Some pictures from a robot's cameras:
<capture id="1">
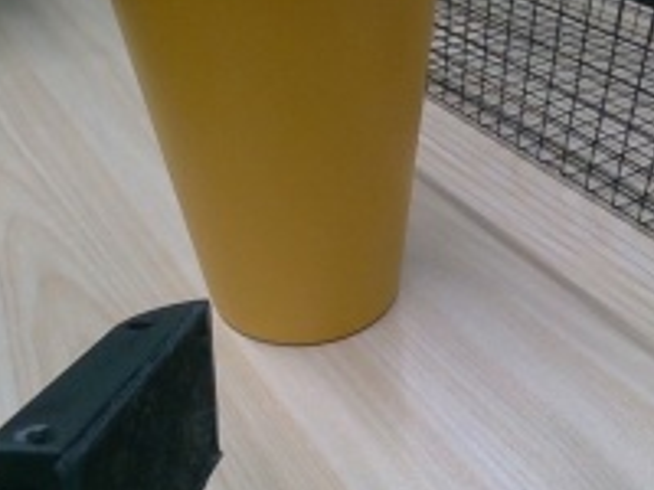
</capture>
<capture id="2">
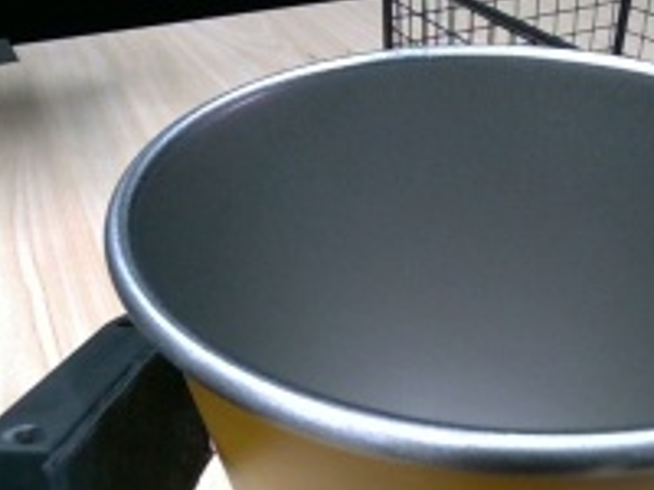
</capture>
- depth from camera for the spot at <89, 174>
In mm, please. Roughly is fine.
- 338 millimetres
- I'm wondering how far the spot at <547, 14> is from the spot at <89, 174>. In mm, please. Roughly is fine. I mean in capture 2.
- 352 millimetres
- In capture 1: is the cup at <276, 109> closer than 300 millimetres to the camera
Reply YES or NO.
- YES
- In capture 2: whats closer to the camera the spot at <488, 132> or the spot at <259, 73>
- The spot at <488, 132>
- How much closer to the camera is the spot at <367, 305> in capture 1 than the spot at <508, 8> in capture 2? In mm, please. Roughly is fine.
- 332 millimetres
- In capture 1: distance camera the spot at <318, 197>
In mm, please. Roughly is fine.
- 174 millimetres
